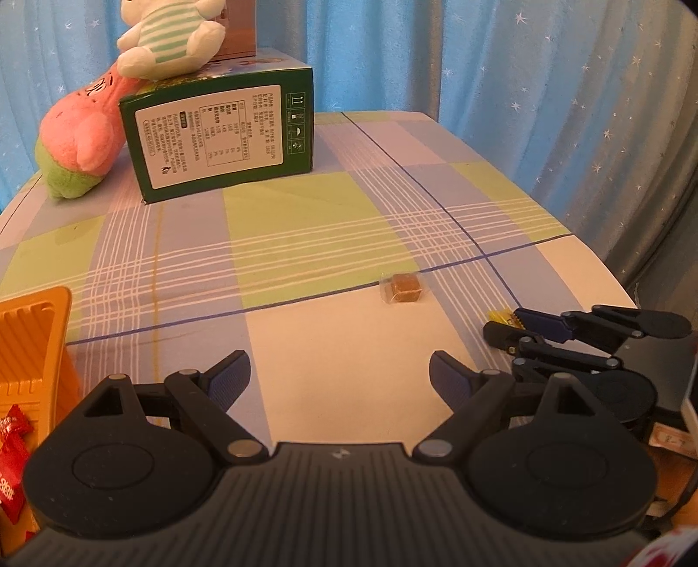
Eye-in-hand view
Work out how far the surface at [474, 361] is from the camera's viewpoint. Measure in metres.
Roughly 0.217m from the viewpoint.
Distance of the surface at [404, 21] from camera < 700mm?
yes
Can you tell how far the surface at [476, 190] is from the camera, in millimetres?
I'd estimate 378mm.
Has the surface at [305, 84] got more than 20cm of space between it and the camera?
yes
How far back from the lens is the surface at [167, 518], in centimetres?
3.7cm.
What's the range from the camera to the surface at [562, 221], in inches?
Its depth is about 34.5in.
